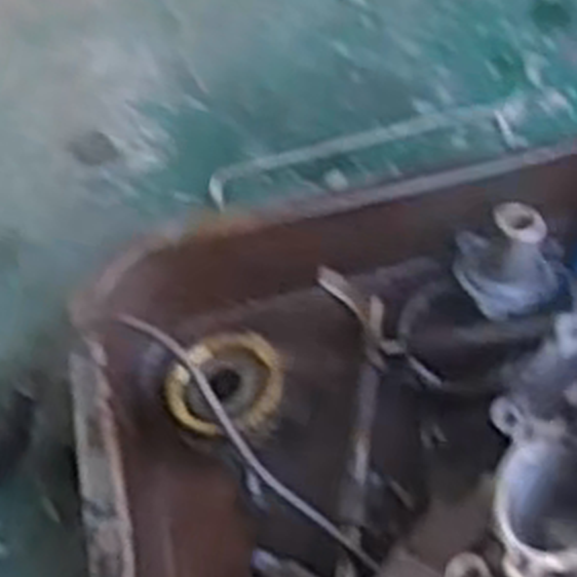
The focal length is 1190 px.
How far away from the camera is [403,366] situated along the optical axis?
2.800 ft

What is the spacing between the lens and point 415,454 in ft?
2.69

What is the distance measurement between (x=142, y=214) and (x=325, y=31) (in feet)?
0.79

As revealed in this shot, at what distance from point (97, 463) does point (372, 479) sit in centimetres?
18.1

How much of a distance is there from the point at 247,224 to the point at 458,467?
21.8cm

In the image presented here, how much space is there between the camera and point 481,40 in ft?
3.40

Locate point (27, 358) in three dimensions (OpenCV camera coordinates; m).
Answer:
(-0.193, 0.051, 0.917)

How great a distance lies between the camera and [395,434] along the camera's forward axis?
829 millimetres

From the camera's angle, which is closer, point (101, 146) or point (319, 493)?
point (319, 493)

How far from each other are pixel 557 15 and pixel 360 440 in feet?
1.48

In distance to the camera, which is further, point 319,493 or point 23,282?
point 23,282

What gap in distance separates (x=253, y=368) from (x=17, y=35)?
46.1 cm

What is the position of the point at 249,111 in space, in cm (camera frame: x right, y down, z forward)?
(-3.3, -15.0, 101.4)

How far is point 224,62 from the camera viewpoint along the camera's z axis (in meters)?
1.06

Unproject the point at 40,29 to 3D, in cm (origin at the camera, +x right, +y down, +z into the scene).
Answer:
(-22.8, -23.9, 111.4)

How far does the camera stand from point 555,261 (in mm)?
868

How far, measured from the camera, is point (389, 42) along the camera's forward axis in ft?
3.43

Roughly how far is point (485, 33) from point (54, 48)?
0.39m

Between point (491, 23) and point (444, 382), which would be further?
point (491, 23)

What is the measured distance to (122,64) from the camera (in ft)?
3.54

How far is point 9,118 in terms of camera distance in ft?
3.48
